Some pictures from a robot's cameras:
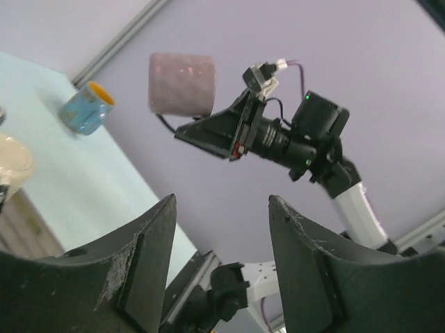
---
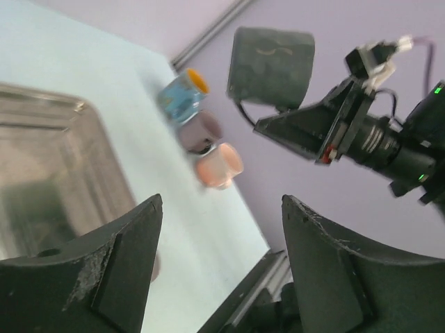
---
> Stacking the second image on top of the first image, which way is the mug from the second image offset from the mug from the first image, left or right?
right
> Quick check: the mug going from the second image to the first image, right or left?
left
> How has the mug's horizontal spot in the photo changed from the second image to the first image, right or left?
left
